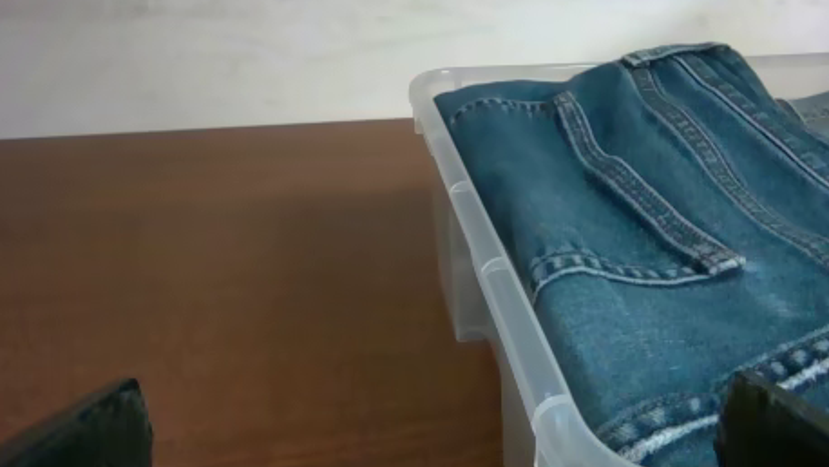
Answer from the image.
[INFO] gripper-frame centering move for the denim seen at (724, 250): right: 10.4 centimeters, down: 3.8 centimeters
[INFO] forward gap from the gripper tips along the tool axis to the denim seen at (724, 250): 11.3 centimeters
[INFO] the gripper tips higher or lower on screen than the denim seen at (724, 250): lower
